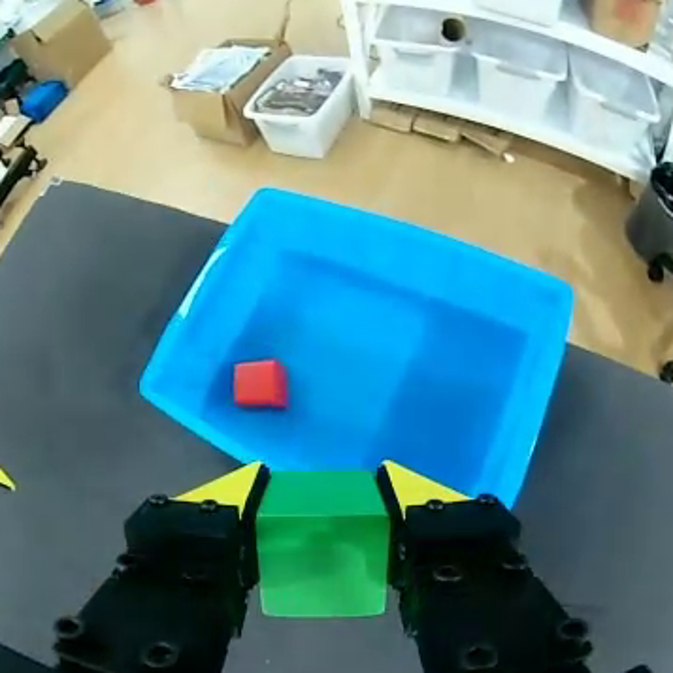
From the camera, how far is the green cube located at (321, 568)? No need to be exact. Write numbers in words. nine centimetres
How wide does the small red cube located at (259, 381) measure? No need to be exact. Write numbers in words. three centimetres
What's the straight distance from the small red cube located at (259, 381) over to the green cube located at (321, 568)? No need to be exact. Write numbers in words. eighteen centimetres
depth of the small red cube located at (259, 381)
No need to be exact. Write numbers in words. twenty-six centimetres
